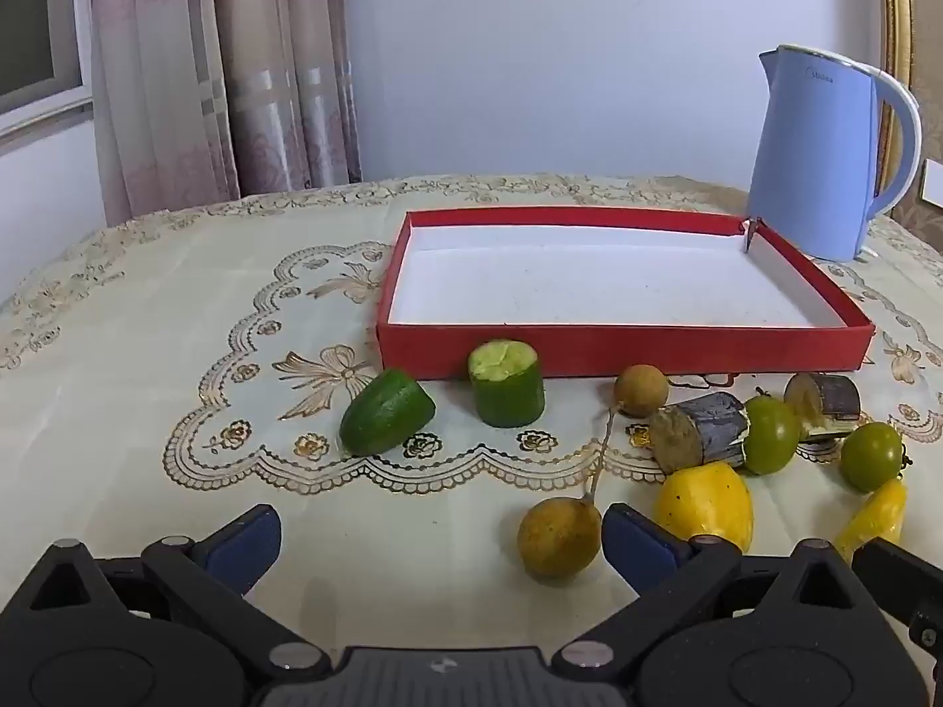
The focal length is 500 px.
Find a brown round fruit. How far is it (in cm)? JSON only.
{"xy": [640, 389], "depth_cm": 22.8}
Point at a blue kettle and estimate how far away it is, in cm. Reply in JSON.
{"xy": [814, 170], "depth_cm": 38.2}
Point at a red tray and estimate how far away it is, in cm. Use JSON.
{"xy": [607, 290], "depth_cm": 34.1}
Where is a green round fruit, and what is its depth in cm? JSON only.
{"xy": [774, 434], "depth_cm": 18.7}
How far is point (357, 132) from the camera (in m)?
1.247
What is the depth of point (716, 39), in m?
0.788
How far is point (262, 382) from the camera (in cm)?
27.6
